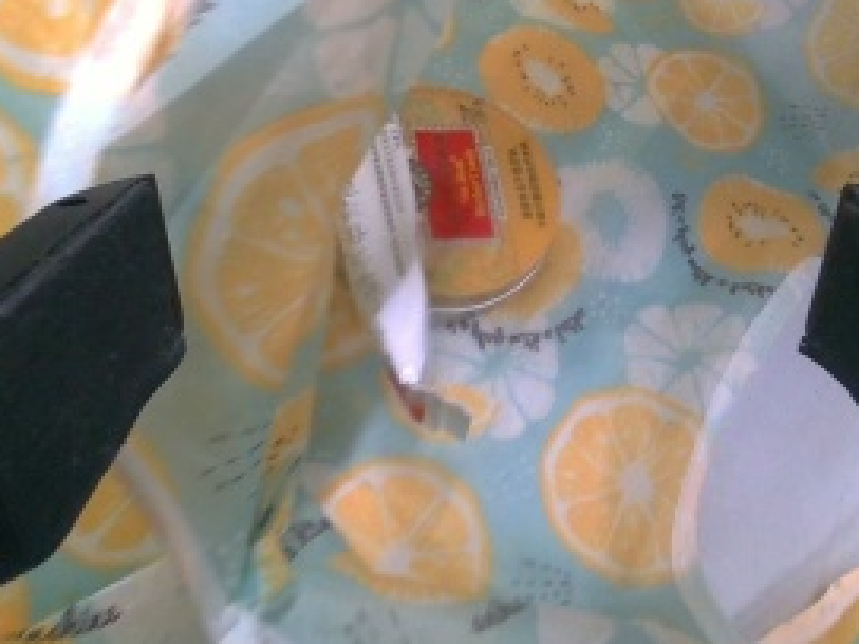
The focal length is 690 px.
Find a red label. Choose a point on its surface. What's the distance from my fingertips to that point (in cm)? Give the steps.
Where the fingertips would meet: pixel (477, 243), depth ≈ 10.8 cm
Red label: pixel (473, 201), depth ≈ 19.6 cm
Ahead = object depth − fingertip depth = 19.6 − 10.8 = 8.8 cm
Right of the fingertips ≈ 0.3 cm
Down from the fingertips ≈ -1.6 cm
Distance = √(ahead² + right² + down²) = √(8.8² + 0.3² + (-1.6)²) = 8.9 cm
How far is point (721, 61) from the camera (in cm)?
27.2
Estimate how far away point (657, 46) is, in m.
0.270
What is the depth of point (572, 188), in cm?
23.0
